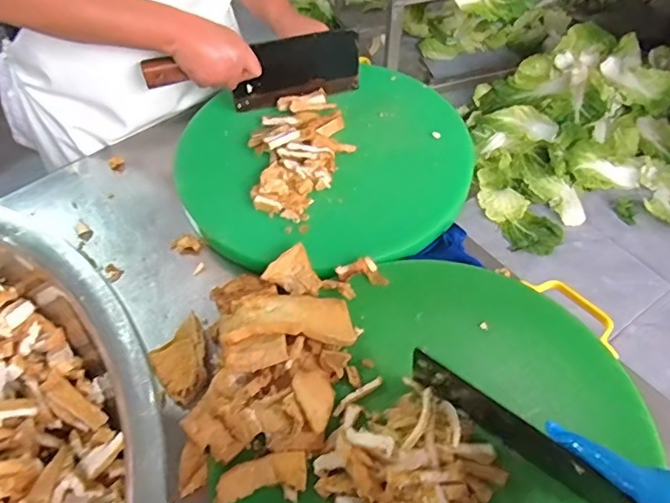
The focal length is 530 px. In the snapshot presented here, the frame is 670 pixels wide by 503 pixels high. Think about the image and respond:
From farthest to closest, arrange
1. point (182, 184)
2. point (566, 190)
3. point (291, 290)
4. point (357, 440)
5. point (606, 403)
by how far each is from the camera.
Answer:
point (566, 190) → point (182, 184) → point (291, 290) → point (606, 403) → point (357, 440)

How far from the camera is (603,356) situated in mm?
542

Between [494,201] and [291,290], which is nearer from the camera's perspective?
[291,290]

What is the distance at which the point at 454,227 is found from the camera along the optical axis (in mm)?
675

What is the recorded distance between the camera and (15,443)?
45.2 centimetres

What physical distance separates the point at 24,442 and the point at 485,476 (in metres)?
0.405

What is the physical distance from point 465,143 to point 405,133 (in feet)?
0.280

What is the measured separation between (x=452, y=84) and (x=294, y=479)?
6.033 ft

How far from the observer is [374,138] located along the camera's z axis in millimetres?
748

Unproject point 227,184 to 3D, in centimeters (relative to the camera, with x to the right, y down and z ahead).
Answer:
(-14.0, -8.7, 68.9)

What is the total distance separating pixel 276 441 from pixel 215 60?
1.558 feet

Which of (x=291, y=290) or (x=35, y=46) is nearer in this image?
(x=291, y=290)

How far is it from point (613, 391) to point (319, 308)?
30.6cm

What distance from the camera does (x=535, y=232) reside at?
1.713 m

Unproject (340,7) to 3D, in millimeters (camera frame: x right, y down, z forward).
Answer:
(24, -1044, 2262)

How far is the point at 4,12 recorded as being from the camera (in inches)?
22.72

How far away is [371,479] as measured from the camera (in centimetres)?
46.3

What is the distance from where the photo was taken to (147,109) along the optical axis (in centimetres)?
78.1

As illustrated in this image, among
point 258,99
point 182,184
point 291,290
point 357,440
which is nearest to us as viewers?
point 357,440

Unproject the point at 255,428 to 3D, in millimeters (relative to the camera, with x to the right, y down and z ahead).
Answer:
(-75, 167, 499)

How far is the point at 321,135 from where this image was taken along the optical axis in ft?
2.360

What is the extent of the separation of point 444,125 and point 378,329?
0.338 meters
